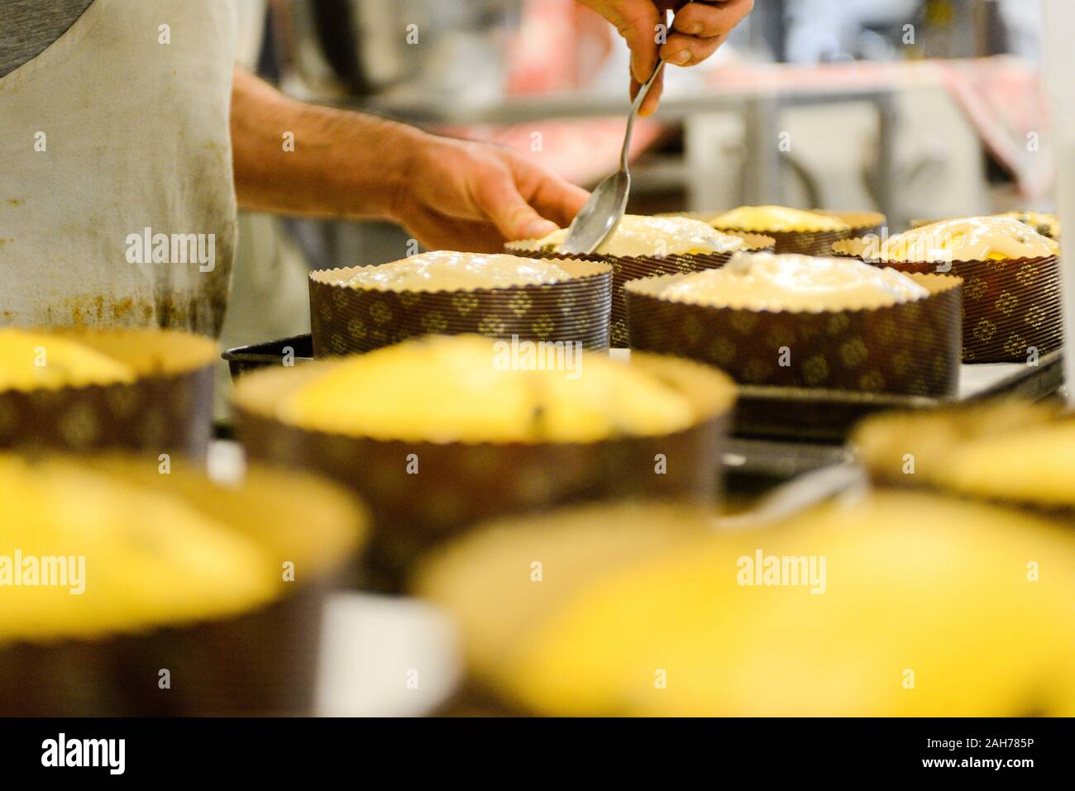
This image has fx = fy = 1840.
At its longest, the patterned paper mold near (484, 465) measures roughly 20 cm.
